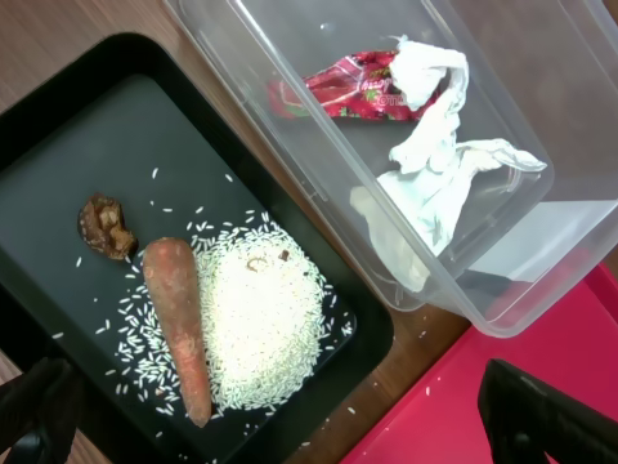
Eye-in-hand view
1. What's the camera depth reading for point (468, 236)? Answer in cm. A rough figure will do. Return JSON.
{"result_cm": 35}
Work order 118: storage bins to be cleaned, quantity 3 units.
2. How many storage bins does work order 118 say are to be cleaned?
3 units
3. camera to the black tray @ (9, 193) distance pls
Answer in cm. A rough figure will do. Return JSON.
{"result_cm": 26}
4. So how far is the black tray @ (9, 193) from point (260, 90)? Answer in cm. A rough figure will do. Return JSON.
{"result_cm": 18}
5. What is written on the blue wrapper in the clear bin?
The wrapper is red, not blue.
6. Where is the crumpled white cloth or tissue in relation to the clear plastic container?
The crumpled white material is inside the clear plastic container.
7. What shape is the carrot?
The carrot is long and tapers towards one end.
